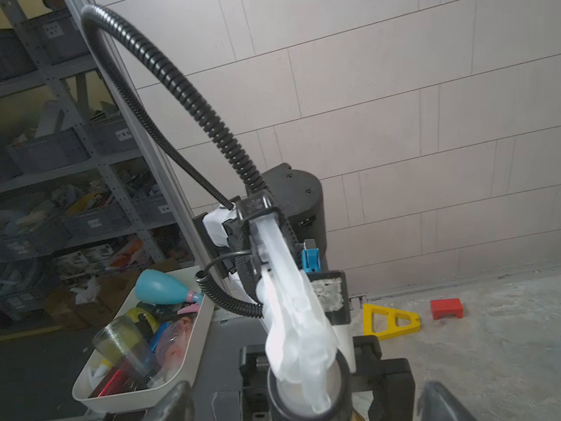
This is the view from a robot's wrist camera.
Input: In this picture, how far from the camera is pixel (526, 299) (cm)?
Output: 59.2 centimetres
Input: Compare the depth of pixel (153, 38) and pixel (444, 240). Which is farther?
Output: Pixel (444, 240)
Input: Please tell me the depth of pixel (515, 192) as seen from the camera. Report lengths in cm.
Output: 62.9 centimetres
Input: Find the distance between pixel (483, 63) and the camera. Report lengths in cm.
Output: 52.3 centimetres
